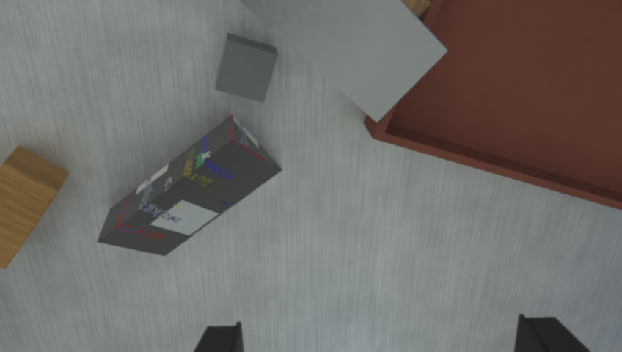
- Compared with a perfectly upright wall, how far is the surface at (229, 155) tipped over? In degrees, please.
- 53°
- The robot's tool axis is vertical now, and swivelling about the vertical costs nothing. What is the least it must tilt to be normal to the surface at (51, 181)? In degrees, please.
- 90°
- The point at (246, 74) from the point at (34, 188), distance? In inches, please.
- 5.9 in
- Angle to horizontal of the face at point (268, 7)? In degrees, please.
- 0°
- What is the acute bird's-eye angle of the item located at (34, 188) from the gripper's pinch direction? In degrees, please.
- 49°
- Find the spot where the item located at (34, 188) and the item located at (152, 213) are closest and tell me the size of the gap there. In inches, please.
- 1.4 in
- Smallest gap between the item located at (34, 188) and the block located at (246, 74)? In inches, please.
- 4.6 in
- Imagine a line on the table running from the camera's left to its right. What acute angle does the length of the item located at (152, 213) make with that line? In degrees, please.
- 36°
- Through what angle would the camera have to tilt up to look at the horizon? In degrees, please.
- 61°
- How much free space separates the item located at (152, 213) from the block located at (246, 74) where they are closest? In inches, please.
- 0.8 in
